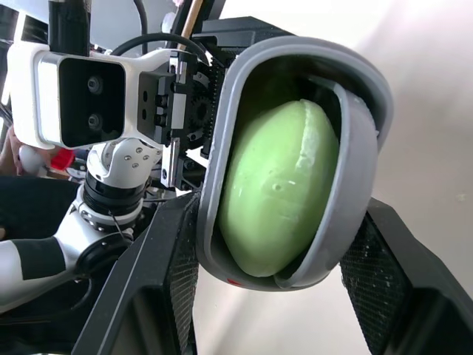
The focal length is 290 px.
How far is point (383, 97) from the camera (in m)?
0.07
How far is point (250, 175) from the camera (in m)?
0.07
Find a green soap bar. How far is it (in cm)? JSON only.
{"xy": [281, 192], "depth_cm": 6.0}
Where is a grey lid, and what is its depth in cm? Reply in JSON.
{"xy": [355, 155], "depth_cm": 6.0}
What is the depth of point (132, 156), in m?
0.27
